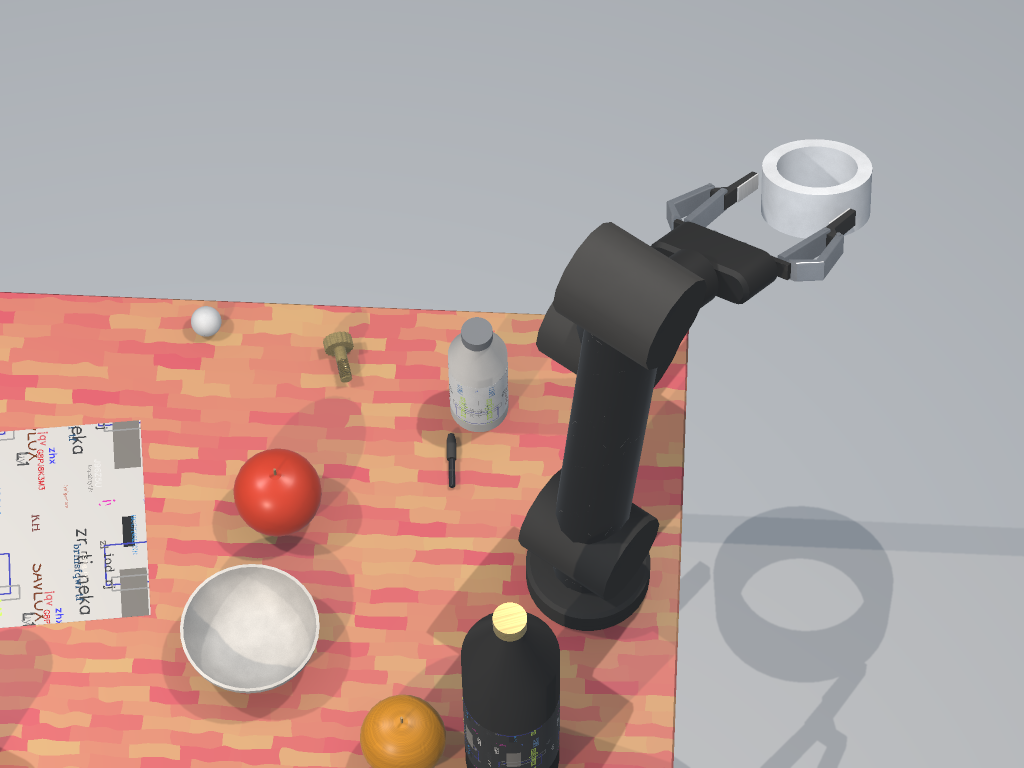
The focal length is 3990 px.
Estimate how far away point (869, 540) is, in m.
4.507
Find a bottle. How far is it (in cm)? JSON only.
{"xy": [511, 691], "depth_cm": 350.3}
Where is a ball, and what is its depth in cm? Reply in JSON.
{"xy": [206, 321], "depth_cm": 392.2}
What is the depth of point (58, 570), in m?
3.828
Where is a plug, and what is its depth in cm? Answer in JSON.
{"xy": [451, 458], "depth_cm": 387.3}
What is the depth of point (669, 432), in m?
3.892
